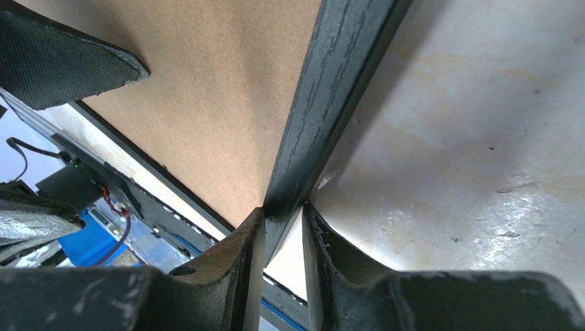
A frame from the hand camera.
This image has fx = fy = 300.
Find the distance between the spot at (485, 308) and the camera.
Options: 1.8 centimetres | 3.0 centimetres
3.0 centimetres

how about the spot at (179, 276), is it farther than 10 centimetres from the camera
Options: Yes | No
No

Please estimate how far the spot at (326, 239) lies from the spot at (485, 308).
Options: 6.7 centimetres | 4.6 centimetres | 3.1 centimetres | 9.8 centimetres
6.7 centimetres

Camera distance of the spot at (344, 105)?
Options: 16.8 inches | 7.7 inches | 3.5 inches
3.5 inches

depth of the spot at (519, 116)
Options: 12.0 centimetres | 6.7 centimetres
6.7 centimetres

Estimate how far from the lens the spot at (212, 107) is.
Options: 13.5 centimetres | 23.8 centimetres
13.5 centimetres

